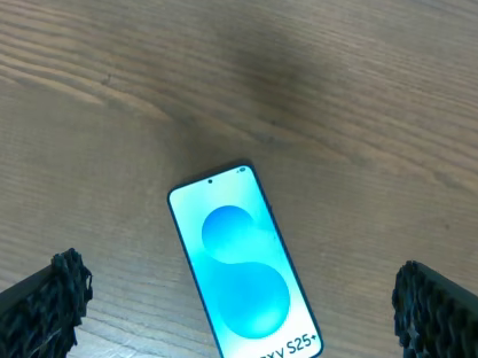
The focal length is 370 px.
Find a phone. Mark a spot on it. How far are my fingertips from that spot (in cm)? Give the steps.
Where the fingertips would meet: at (237, 283), depth: about 9.5 cm
Phone: at (263, 321), depth: about 27.7 cm
Forward = object depth - fingertip depth = 27.7 - 9.5 = 18.2 cm
Right of the fingertips: about 1.7 cm
Down from the fingertips: about 9.3 cm
Total distance = sqrt(forward^2 + right^2 + down^2) = sqrt(18.2^2 + 1.7^2 + 9.3^2) = 20.5 cm
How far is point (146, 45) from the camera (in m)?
0.34
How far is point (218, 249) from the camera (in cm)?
28.8
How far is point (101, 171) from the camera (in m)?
0.30
